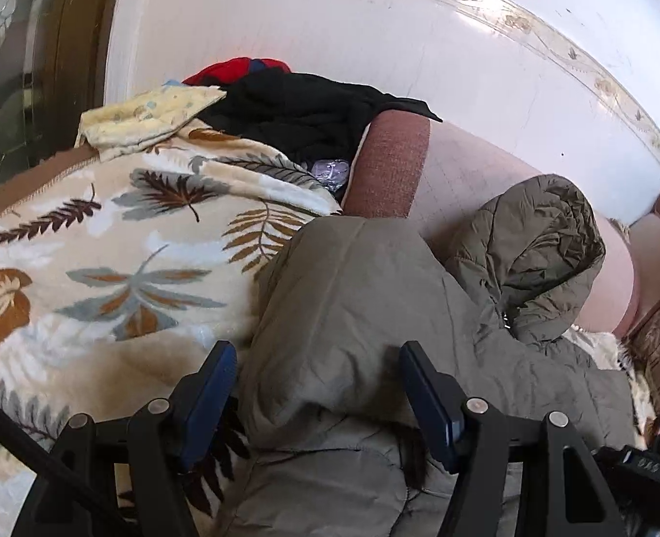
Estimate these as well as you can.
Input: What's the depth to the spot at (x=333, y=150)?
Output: The spot at (x=333, y=150) lies at roughly 51.9 cm from the camera.
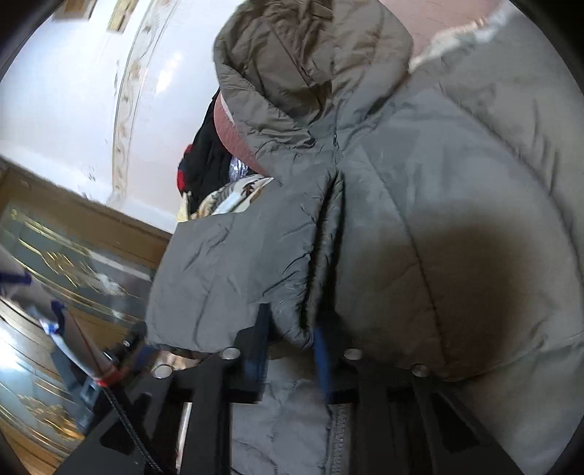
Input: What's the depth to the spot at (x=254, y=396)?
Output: The spot at (x=254, y=396) lies at roughly 6.6 cm from the camera.
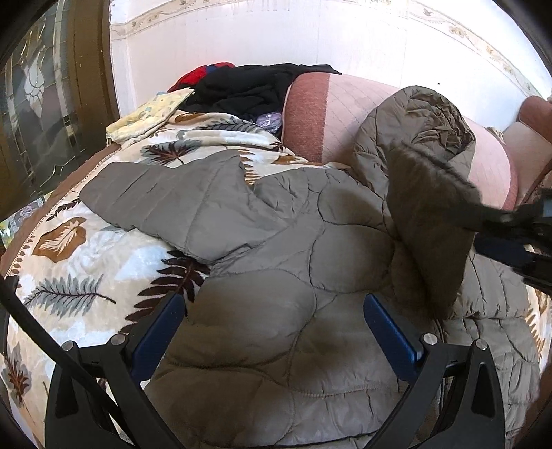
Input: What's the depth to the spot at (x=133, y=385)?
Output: The spot at (x=133, y=385) lies at roughly 4.1 cm from the camera.
